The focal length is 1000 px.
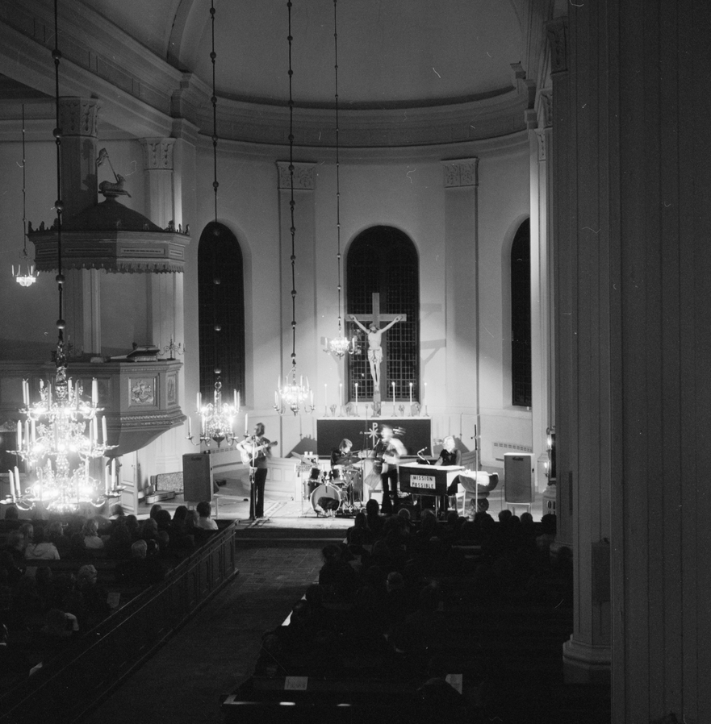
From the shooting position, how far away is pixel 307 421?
22.8 meters

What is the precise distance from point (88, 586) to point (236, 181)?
13564 millimetres

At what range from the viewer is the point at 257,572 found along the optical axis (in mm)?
16125

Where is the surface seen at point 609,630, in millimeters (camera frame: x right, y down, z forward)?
(2047, 2166, 8080)

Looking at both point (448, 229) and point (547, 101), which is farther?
point (448, 229)

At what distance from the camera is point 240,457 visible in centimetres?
2215

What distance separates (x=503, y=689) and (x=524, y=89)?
48.1 feet

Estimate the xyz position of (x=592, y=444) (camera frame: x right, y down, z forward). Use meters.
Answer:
(1.98, 0.69, 8.34)

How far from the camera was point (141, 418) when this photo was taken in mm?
16964

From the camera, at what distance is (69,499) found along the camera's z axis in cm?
838

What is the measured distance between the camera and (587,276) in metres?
8.97

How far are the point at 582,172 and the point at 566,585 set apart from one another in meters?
4.49

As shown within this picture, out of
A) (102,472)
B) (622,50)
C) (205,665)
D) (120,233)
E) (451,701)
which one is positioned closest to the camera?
(622,50)

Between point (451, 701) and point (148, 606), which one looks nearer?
point (451, 701)

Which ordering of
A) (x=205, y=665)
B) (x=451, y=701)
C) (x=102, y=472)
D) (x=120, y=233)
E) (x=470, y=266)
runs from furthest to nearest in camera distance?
(x=470, y=266), (x=102, y=472), (x=120, y=233), (x=205, y=665), (x=451, y=701)

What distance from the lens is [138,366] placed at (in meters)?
17.0

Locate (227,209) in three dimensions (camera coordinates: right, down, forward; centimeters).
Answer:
(-290, -346, 2262)

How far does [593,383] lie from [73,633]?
5525 millimetres

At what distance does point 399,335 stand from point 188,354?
17.1ft

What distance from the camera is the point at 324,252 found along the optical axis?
23.5m

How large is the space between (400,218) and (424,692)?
16990mm

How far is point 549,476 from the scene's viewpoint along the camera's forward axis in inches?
630

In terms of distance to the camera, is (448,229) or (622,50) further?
(448,229)
